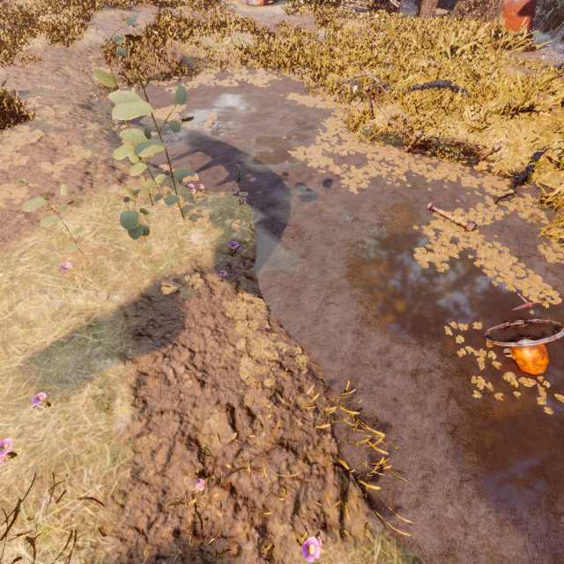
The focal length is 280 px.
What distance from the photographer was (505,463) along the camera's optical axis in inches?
151

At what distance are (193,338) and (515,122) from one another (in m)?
10.1

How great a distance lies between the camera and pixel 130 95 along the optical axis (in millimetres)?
4234

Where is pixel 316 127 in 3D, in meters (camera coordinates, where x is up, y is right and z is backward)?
(5.13, 1.15, -9.35)

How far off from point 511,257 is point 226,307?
6.18 metres

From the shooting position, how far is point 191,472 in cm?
347

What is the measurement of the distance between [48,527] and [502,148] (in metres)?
11.8

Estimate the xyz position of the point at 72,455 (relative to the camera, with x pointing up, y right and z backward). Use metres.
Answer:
(-1.99, -2.41, -3.24)

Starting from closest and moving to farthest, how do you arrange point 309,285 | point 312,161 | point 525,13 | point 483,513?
point 483,513 < point 309,285 < point 312,161 < point 525,13

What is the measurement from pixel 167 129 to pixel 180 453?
9.00 meters

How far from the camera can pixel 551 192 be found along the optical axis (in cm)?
775

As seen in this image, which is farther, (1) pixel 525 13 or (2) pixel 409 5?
(2) pixel 409 5

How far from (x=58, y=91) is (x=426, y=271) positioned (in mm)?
11987

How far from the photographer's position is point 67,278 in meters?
4.72

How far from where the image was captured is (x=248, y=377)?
4191 millimetres

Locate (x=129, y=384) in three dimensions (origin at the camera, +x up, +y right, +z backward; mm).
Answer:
(-1419, -2113, -3896)

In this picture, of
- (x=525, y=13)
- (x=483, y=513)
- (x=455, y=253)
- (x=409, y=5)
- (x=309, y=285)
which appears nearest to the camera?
(x=483, y=513)

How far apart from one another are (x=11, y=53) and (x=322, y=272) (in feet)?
47.6

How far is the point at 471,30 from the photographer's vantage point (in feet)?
44.7

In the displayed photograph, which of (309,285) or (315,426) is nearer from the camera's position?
(315,426)

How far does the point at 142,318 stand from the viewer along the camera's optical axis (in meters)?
4.58

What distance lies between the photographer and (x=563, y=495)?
144 inches

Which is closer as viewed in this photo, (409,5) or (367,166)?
(367,166)
